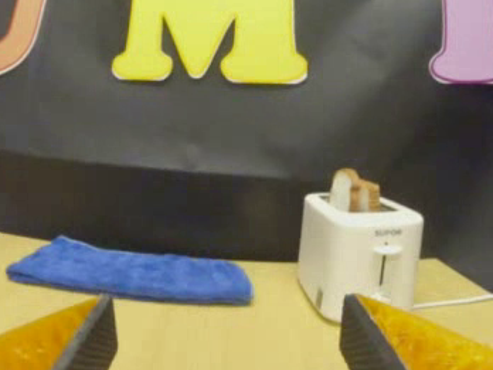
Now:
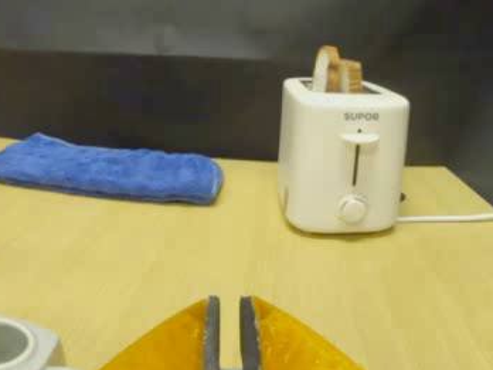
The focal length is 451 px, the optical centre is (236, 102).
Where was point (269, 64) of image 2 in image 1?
[289, 181]
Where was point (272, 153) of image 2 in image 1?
[291, 256]
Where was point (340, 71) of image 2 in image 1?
[361, 192]
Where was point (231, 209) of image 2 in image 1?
[266, 307]
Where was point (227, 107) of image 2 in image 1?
[244, 214]
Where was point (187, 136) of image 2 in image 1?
[209, 242]
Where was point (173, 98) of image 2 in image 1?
[196, 206]
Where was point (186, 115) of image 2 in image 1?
[208, 222]
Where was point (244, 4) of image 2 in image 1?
[264, 123]
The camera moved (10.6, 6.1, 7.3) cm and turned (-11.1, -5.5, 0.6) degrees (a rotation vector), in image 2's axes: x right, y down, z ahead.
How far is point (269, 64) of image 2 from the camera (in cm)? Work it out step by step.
Match in image 1: (289, 181)
Lens distortion: too large to triangulate
Depth ≈ 66.8 cm
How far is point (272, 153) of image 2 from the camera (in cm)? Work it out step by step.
Match in image 1: (291, 256)
Lens distortion: too large to triangulate
Depth ≈ 70.5 cm
